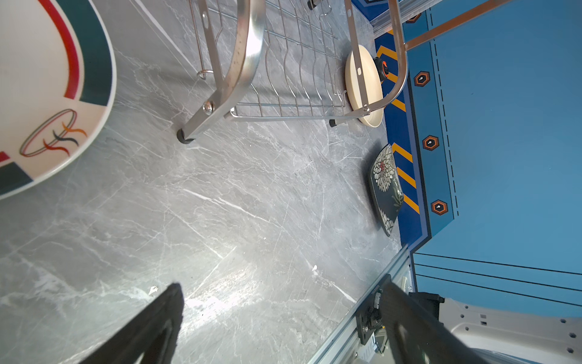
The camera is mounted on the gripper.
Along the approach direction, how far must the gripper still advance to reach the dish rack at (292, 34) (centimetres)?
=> 37.8 centimetres
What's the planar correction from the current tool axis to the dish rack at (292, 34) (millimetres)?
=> 21 millimetres right; 140 millimetres up
